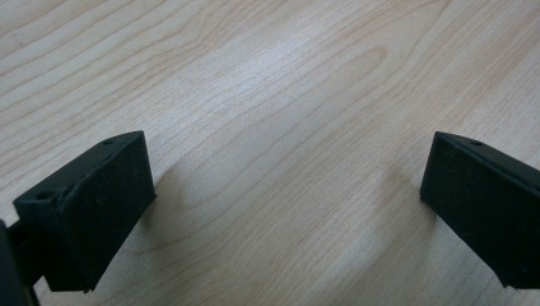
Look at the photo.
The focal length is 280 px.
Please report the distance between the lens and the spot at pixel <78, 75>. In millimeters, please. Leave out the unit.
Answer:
112
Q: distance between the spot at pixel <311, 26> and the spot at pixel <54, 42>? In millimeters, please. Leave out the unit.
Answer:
112
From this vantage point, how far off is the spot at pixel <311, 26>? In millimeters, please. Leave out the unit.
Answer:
123
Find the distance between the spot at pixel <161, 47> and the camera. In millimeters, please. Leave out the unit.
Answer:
118
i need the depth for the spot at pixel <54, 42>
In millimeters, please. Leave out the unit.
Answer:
118
